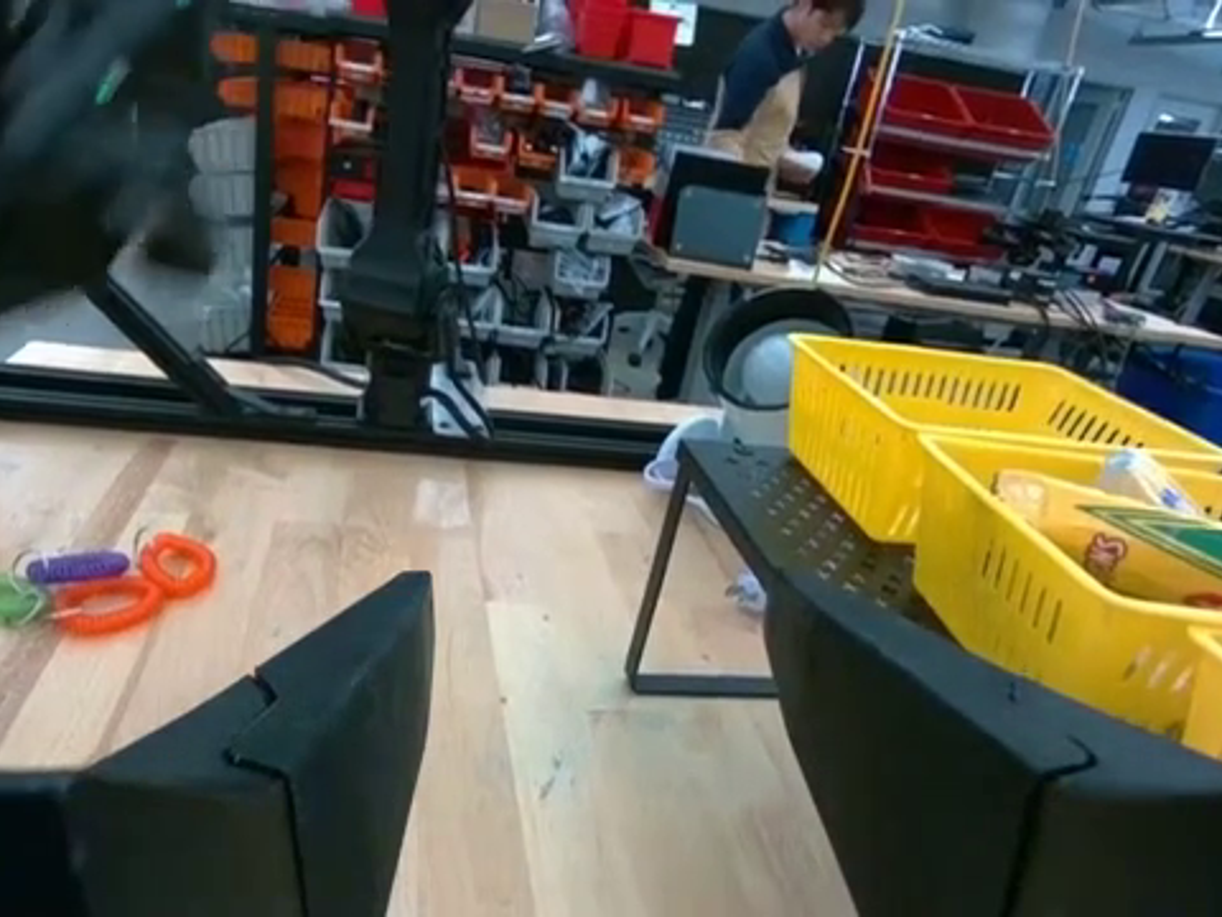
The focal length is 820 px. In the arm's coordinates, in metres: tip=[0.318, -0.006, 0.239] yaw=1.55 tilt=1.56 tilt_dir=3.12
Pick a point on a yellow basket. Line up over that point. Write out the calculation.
Yellow basket: at (846, 449)
Going straight down, the gripper lands: below the image
Offset right in the image: about 0.135 m
Offset up in the image: about 0.230 m
Image right, in the arm's axes = (cos(yaw), sin(yaw)) = (cos(1.55), sin(1.55)) = (0.021, 1.000)
Image up, in the arm's axes = (-sin(yaw), cos(yaw)) = (-1.000, 0.021)
Move = offset right * image right + offset up * image up = 0.135 * (0.021, 1.000) + 0.230 * (-1.000, 0.021) = (-0.227, 0.140) m
New position = tip + move = (0.318, -0.006) + (-0.227, 0.140) = (0.091, 0.134) m
Length of the move = sqrt((-0.227)^2 + 0.140^2) = 0.267 m
Lined up before moving (within 0.02 m)? 0.267 >= 0.02, so no
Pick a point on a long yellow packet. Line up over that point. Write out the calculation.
Long yellow packet: at (1172, 559)
Going straight down, the gripper lands: below the image
Offset right in the image: about 0.167 m
Offset up in the image: about 0.096 m
Image right, in the arm's axes = (cos(yaw), sin(yaw)) = (cos(1.55), sin(1.55)) = (0.021, 1.000)
Image up, in the arm's axes = (-sin(yaw), cos(yaw)) = (-1.000, 0.021)
Move = offset right * image right + offset up * image up = 0.167 * (0.021, 1.000) + 0.096 * (-1.000, 0.021) = (-0.092, 0.169) m
New position = tip + move = (0.318, -0.006) + (-0.092, 0.169) = (0.226, 0.163) m
Length of the move = sqrt((-0.092)^2 + 0.169^2) = 0.192 m
Lined up before moving (within 0.02 m)? 0.192 >= 0.02, so no
